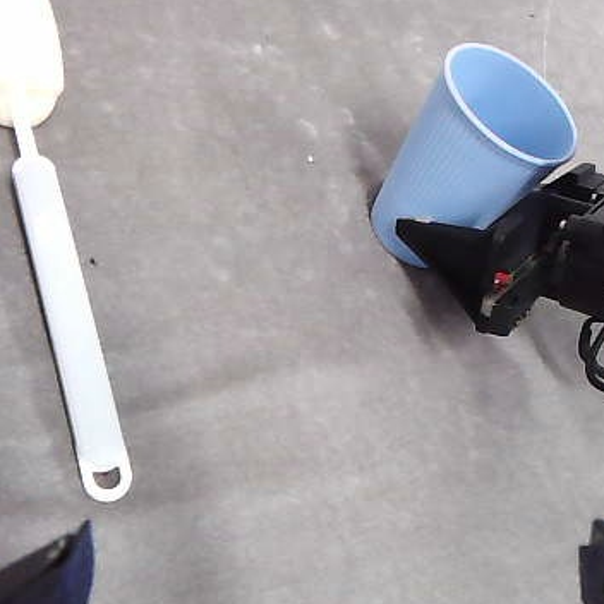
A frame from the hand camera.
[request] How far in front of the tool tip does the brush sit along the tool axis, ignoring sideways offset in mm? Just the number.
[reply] 210
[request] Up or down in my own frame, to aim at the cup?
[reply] up
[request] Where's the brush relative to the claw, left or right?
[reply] left
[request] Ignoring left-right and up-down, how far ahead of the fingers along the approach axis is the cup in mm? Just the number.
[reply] 262
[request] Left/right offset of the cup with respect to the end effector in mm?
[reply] 65 right
